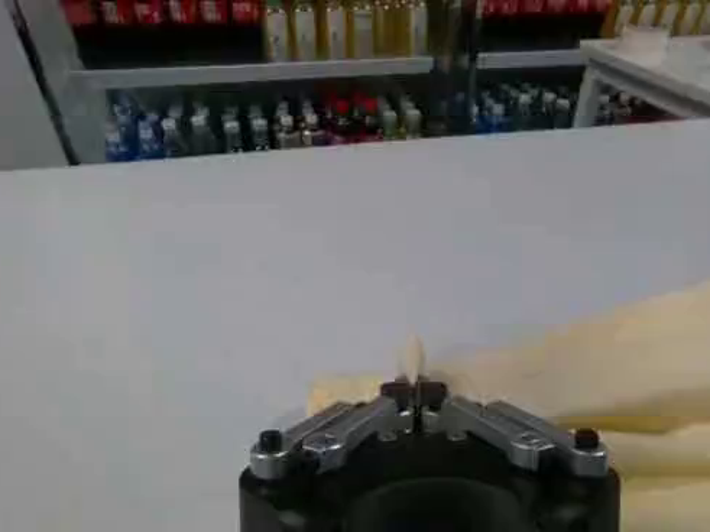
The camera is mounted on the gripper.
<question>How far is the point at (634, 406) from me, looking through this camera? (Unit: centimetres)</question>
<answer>26.3</answer>
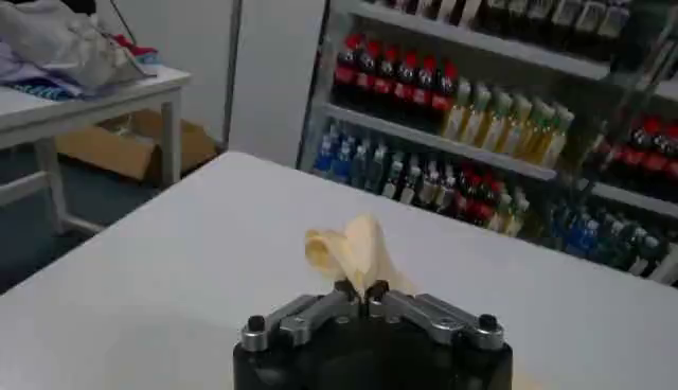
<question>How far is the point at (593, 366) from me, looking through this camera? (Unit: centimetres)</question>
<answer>38.5</answer>
